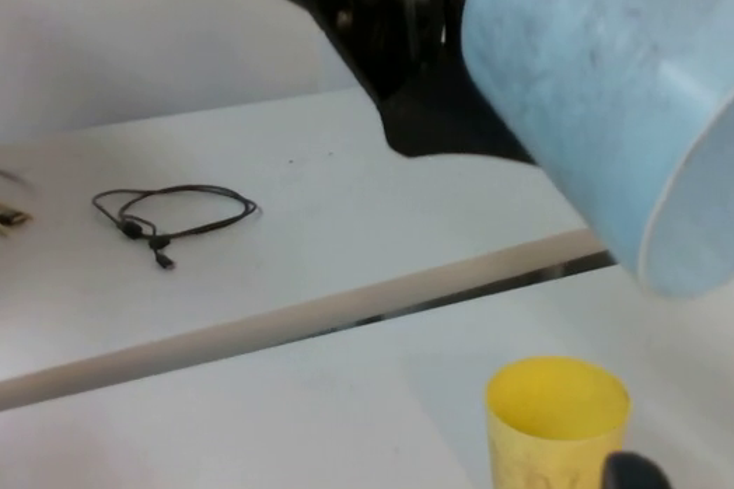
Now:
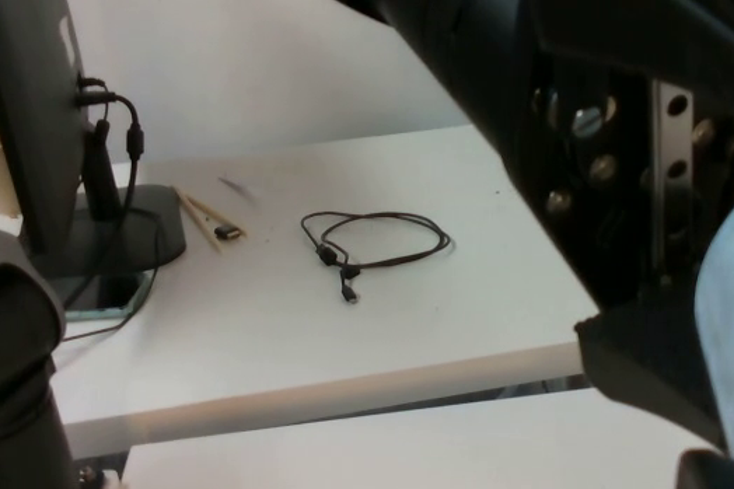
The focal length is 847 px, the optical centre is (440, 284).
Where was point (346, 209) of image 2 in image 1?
[138, 186]
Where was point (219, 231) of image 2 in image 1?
[2, 218]
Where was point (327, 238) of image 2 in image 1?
[126, 214]
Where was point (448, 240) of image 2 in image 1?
[254, 206]
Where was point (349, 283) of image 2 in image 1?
[162, 252]
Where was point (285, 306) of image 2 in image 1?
[95, 279]
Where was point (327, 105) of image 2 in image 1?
[93, 90]
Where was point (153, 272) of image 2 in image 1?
out of view
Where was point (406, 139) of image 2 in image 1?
[187, 119]
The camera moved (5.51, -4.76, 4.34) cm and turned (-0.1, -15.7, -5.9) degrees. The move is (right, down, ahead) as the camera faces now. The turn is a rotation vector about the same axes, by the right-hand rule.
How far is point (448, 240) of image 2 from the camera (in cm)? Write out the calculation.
Match in image 1: (254, 206)
Lens distortion: small
Corrected for the turn = (254, 206) rotated by (0.1, 15.7, 5.9) degrees = (497, 200)
Parallax in x = 497 - 448 = 49 px
Pixels from centre = 497 - 440 = 57 px
Depth = (focal length · move right - pixels from centre · move ahead) / parallax = (847 · 5.51 - 57 · 4.34) / 49 = (4666.97 - 247.38) / 49 = 4419.59 / 49 = 90.2 cm
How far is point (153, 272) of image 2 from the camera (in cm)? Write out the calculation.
Match in image 1: out of view, so can't triangulate
Depth ≈ 86.5 cm
